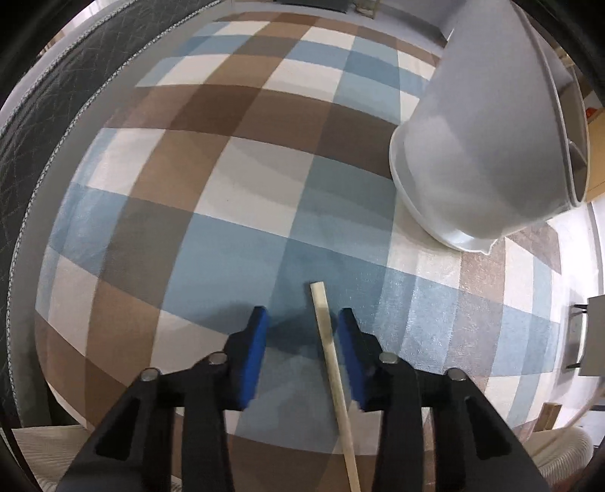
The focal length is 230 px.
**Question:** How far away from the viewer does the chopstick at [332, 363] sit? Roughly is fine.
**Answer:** Around 121 millimeters

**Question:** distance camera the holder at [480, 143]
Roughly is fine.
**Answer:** Around 68 millimeters

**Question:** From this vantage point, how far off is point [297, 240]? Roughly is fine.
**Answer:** Around 136 millimeters

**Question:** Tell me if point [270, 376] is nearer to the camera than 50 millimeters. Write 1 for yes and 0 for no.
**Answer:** 0

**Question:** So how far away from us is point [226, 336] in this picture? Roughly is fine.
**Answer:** Around 121 millimeters

